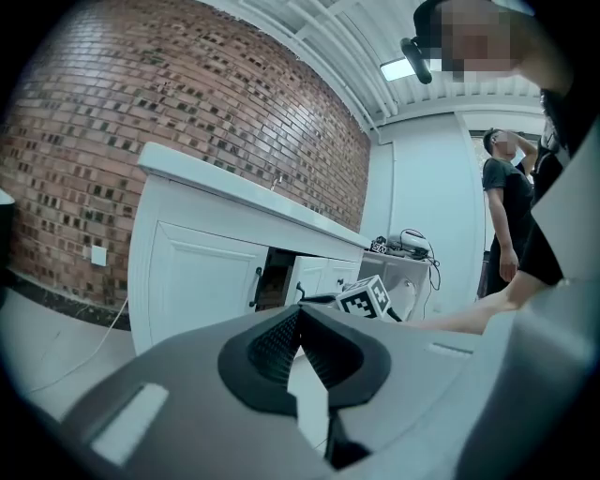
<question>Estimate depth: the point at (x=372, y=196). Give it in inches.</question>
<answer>about 69 in</answer>
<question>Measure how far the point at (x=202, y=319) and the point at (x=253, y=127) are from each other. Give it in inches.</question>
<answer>about 40 in</answer>
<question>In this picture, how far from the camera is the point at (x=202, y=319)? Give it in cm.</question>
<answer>about 29 cm</answer>
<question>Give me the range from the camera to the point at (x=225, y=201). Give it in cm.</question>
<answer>about 31 cm</answer>
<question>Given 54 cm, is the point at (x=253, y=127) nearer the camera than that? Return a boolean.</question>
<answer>false</answer>
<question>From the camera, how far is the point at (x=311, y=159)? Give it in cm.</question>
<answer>about 111 cm</answer>
